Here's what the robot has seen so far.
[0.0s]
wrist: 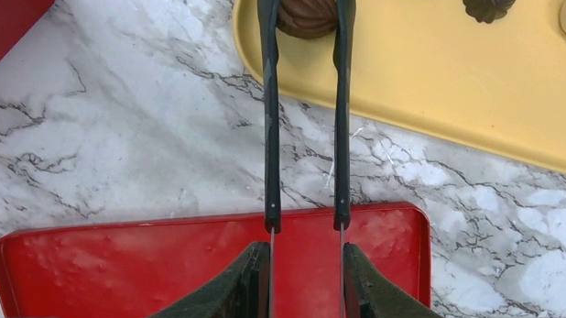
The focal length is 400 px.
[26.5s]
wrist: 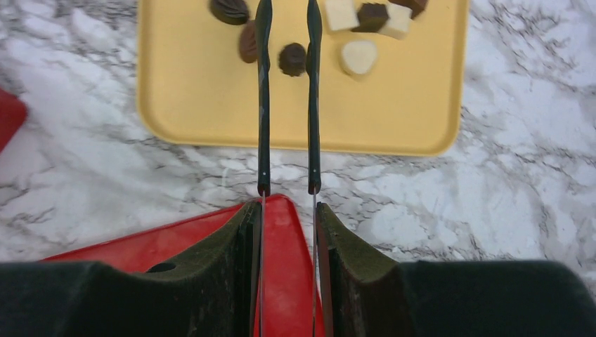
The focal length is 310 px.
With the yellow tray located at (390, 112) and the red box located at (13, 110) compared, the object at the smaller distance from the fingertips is the yellow tray.
